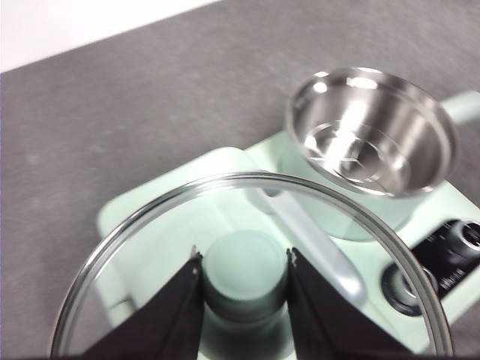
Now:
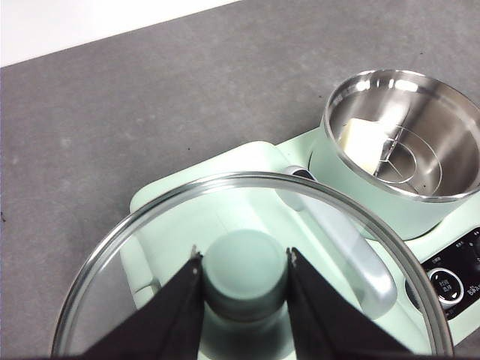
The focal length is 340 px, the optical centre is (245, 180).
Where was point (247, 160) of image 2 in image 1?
[217, 167]
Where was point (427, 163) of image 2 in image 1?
[393, 159]
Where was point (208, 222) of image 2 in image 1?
[180, 232]
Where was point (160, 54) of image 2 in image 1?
[127, 63]
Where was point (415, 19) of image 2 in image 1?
[378, 15]
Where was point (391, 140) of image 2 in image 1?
[357, 139]
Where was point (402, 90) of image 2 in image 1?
[363, 88]
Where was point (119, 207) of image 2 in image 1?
[92, 222]
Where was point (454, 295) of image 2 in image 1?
hidden
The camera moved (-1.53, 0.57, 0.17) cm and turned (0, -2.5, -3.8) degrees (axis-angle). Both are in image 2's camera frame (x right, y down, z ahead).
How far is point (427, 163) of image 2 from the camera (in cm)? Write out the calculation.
Match in image 1: (393, 159)
Lens distortion: small
Without the rotation = (393, 159) rotated by (0, 2.5, 3.8) degrees = (412, 169)
Parallax in x = 412 − 427 = -15 px
Pixels from centre = 412 − 245 = 167 px
Depth = (focal length × move right − pixels from centre × move ahead) / parallax = (340 × (-1.53) − 167 × 0.17) / (-15) = (-520.2 − 28.39) / (-15) = -548.59 / (-15) = 36.6 cm
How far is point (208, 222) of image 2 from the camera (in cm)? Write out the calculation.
Match in image 1: (180, 232)
Lens distortion: small
Without the rotation = (180, 232) rotated by (0, 2.5, 3.8) degrees = (192, 228)
Parallax in x = 192 − 208 = -16 px
Pixels from centre = 192 − 245 = -53 px
Depth = (focal length × move right − pixels from centre × move ahead) / parallax = (340 × (-1.53) − (-53) × 0.17) / (-16) = (-520.2 − (-9.01)) / (-16) = -511.19 / (-16) = 31.9 cm
